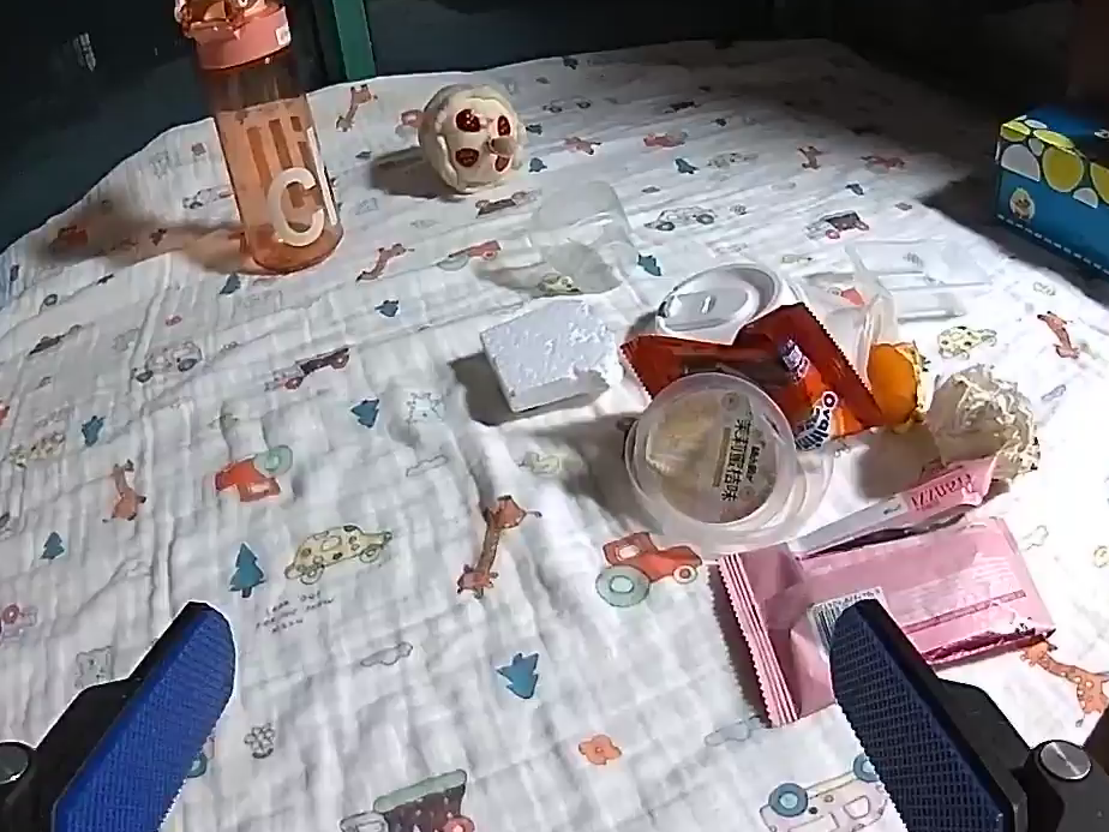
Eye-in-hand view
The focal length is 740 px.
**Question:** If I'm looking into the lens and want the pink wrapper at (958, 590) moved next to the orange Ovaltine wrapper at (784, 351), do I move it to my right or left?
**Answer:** Right

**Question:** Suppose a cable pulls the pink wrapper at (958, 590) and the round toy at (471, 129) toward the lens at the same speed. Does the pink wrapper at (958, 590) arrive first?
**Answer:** Yes

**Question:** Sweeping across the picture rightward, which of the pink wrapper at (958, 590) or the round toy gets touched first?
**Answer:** The round toy

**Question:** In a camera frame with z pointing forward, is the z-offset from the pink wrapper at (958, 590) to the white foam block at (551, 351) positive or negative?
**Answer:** Positive

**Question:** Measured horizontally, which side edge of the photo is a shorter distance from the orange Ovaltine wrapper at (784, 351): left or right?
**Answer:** Right

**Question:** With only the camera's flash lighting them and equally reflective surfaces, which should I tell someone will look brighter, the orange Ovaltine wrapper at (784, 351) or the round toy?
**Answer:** The orange Ovaltine wrapper

